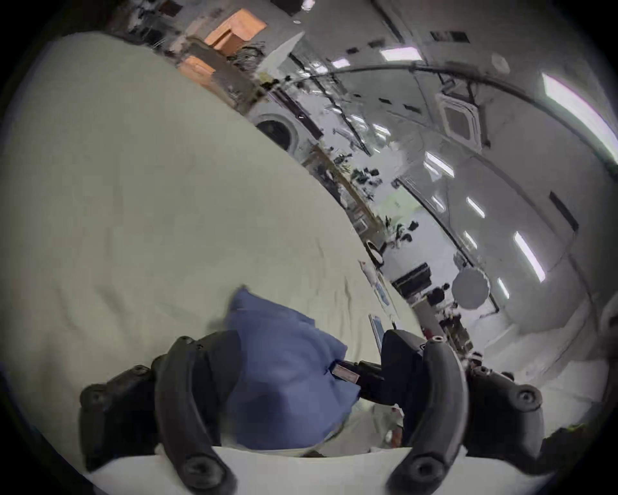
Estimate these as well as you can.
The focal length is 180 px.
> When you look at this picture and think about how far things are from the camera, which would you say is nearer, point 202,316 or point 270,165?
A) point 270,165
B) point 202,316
B)
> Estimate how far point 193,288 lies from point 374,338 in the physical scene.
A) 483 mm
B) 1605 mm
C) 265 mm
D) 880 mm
A)
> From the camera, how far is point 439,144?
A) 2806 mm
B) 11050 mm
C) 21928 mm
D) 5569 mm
D)
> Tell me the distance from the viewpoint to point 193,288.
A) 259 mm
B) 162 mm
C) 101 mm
B)
